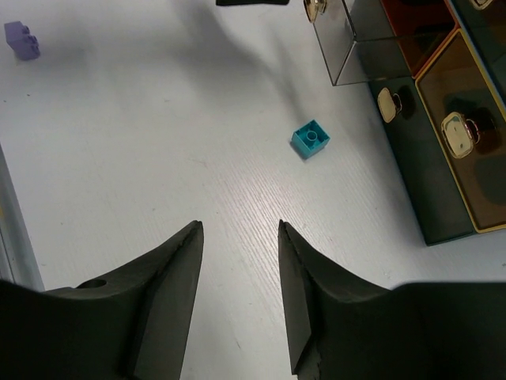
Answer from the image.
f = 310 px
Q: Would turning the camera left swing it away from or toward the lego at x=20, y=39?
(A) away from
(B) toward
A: B
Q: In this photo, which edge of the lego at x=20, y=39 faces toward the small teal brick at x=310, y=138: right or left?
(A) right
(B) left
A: A
